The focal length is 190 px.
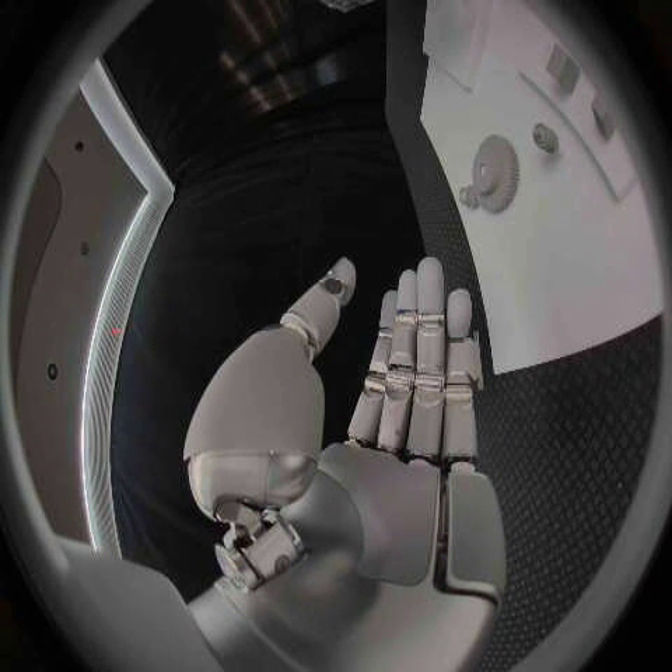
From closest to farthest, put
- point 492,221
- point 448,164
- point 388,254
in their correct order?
point 492,221 < point 448,164 < point 388,254

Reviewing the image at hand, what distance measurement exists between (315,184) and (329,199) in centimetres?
13.2

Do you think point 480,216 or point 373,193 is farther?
point 373,193

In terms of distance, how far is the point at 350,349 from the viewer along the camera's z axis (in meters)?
0.60

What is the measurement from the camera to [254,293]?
0.75 metres

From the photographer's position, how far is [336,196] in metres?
0.81

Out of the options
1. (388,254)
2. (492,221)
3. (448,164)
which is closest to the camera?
(492,221)

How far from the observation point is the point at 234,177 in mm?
1002

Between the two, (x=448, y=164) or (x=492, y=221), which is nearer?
(x=492, y=221)

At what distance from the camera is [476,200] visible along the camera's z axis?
14.7 cm

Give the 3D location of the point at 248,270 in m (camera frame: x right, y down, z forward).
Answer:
(-0.406, -0.237, 0.789)

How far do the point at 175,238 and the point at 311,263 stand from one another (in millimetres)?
1106

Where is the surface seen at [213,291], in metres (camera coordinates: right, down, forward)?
(-0.600, -0.171, 0.795)

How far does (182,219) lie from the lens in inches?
40.26

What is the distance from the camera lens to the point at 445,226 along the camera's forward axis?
248 millimetres

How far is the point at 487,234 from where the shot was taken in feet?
0.50

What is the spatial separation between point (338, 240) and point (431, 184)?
524 mm

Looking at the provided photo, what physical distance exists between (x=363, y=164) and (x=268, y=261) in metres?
0.63

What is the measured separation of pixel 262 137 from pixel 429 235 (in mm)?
1383

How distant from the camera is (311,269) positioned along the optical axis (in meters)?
0.74

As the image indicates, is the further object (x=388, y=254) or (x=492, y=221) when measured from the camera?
(x=388, y=254)

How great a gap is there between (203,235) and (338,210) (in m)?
0.82

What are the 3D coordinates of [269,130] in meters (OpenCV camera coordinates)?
(-0.479, -1.146, 0.984)
